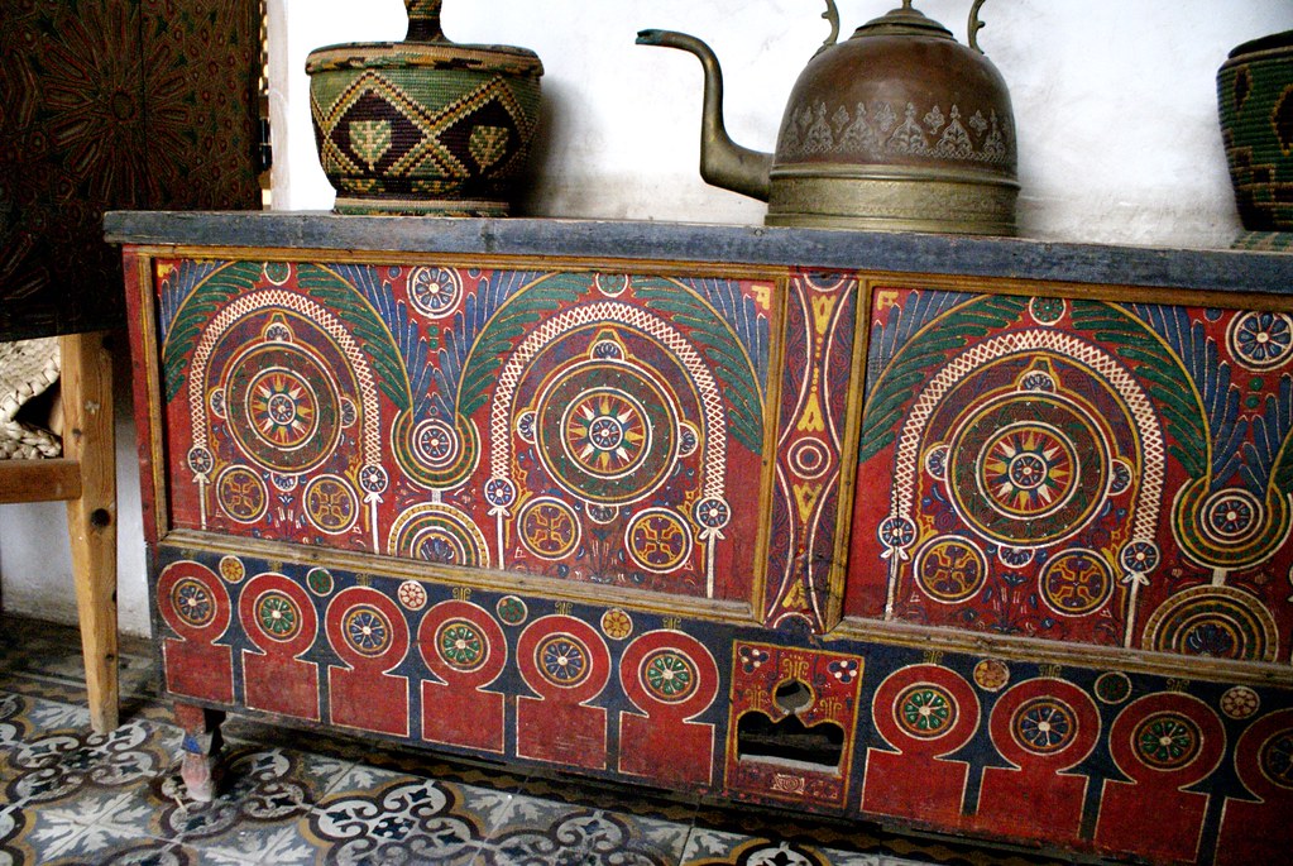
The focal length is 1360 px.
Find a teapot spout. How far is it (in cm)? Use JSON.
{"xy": [713, 128], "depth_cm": 144.5}
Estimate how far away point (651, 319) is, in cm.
126.4
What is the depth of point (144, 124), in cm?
159.1
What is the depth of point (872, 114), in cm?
128.4
